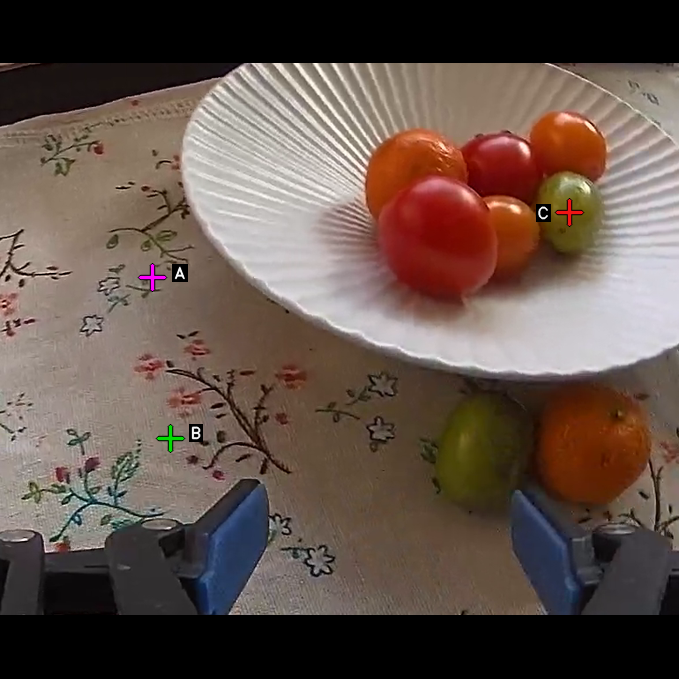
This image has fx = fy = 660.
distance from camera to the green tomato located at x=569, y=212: 23.4 cm
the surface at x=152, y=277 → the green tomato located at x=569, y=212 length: 15.8 cm
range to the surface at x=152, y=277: 24.0 cm
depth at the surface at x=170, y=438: 19.4 cm
